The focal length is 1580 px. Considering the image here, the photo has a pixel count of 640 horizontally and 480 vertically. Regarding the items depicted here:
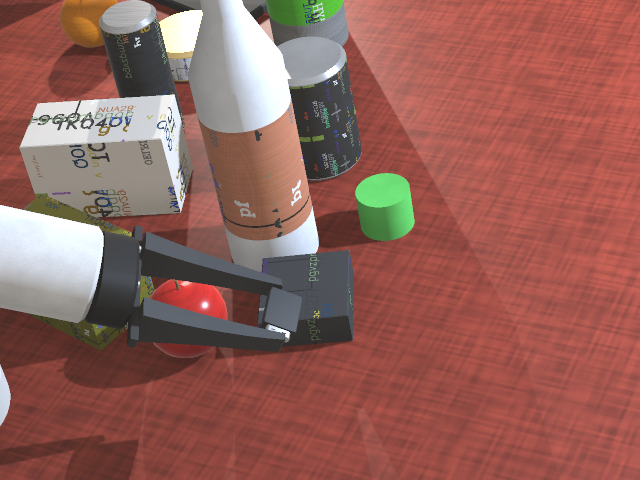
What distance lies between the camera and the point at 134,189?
1.397 meters

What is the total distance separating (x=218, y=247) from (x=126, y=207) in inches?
4.07

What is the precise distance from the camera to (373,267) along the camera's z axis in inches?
51.75

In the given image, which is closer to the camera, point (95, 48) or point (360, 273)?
point (360, 273)

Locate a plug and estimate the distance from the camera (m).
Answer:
[281,312], 1.128 m

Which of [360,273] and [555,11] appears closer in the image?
[360,273]

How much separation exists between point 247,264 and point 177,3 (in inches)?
17.64

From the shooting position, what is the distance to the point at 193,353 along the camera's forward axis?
1239 millimetres

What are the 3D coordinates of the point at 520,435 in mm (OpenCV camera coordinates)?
(146, 142, 1147)

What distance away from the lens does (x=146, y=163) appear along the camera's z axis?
54.19 inches

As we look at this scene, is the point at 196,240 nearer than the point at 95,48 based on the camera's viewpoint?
Yes

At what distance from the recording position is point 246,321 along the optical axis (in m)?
1.287

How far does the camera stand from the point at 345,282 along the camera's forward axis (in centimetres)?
126.2

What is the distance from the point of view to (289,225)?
1297 mm

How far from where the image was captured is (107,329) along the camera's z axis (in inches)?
50.49

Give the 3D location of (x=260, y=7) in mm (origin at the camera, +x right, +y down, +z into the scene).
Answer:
(-62, -241, 1640)

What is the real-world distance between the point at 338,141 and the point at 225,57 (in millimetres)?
218

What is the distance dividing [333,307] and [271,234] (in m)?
0.094
